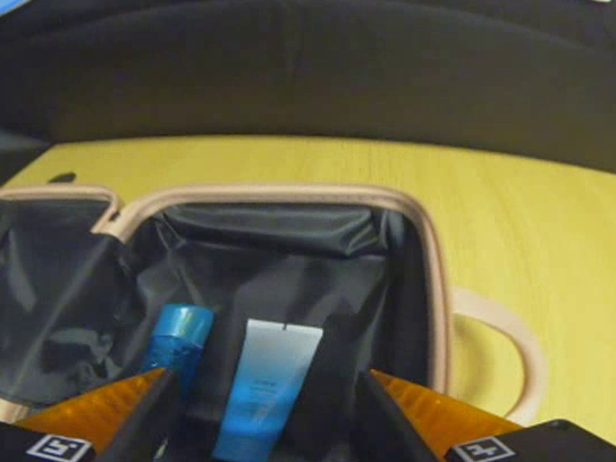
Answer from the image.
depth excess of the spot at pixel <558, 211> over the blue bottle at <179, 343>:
12.5 cm
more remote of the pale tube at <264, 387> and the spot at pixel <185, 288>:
the spot at pixel <185, 288>
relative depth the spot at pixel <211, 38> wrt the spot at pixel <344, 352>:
7.3 cm
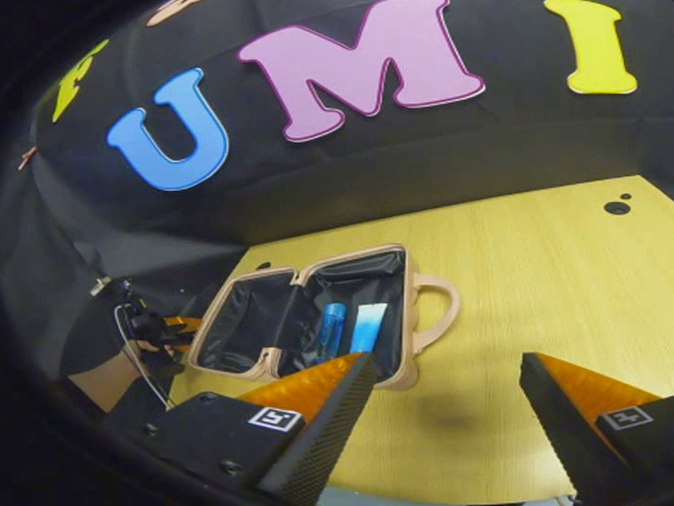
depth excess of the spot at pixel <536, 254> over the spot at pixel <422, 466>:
15.8 cm
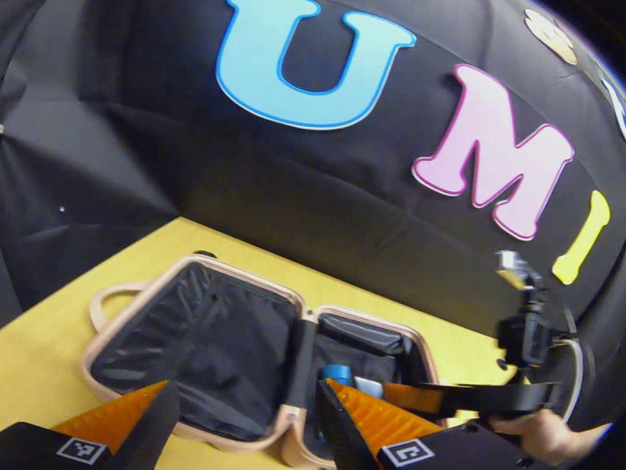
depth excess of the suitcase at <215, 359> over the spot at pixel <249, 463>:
8.5 cm
